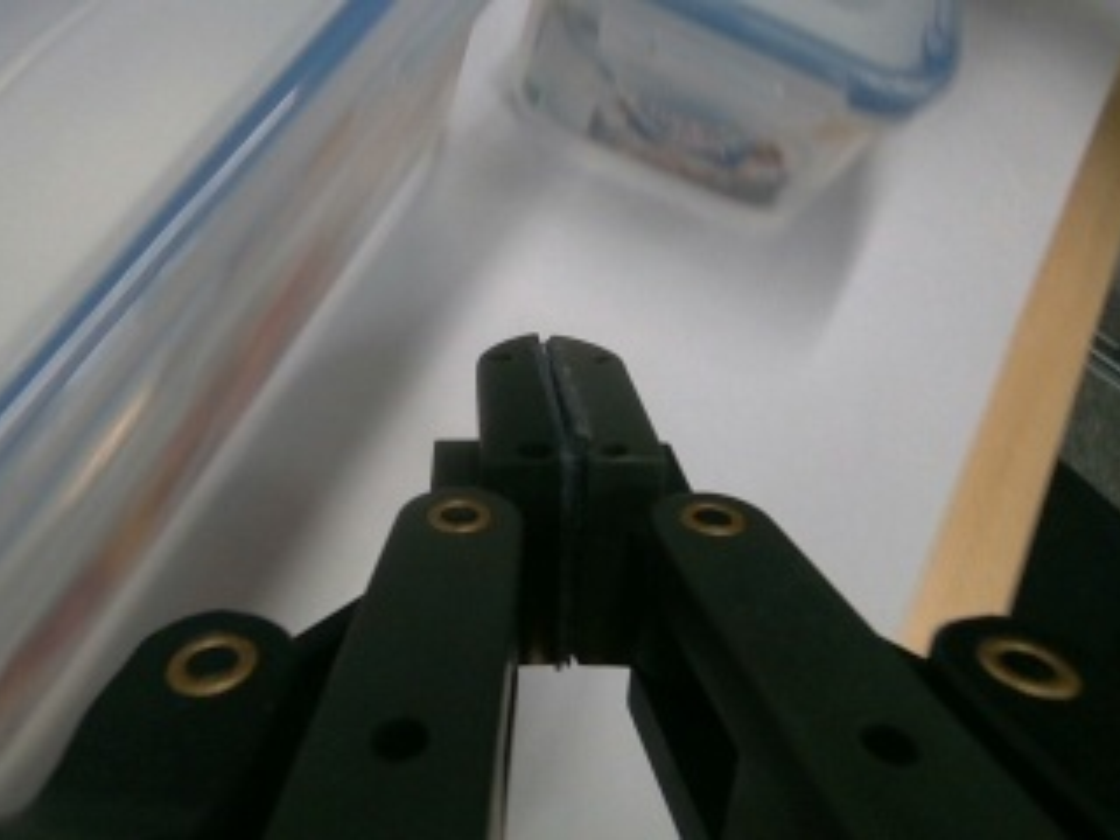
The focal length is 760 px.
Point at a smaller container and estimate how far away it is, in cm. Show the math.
Location: (747, 82)
Opposite edges: (533, 108), (922, 108)
Apparent span = 922 - 533 = 389 px
Actual span: about 8.4 cm
Depth = focal length * actual span / apparent span = 760 * 8.4 / 389 = 16.4 cm
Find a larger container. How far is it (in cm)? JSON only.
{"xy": [12, 351], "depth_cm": 13.8}
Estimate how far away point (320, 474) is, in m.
0.142
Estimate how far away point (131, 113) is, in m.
0.166
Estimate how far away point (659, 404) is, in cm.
16.7
